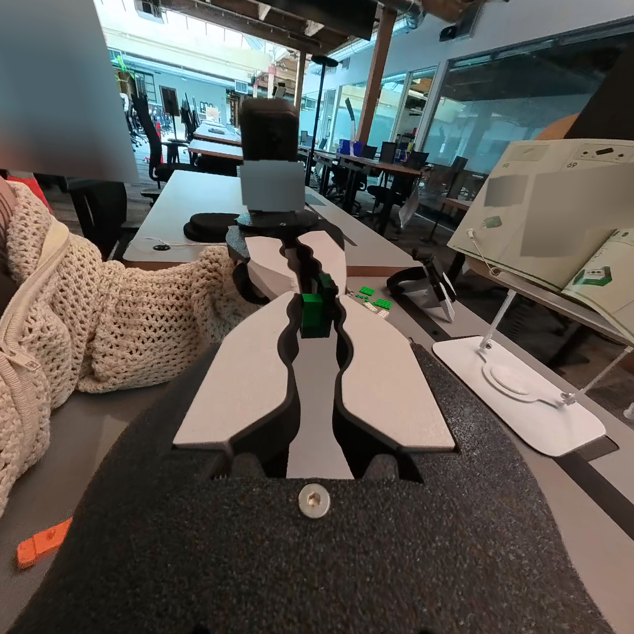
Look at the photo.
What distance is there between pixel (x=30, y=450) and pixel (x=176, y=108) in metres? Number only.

4.83

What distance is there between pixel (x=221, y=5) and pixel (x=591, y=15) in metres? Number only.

5.66

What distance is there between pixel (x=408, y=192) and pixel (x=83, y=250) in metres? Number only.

3.89

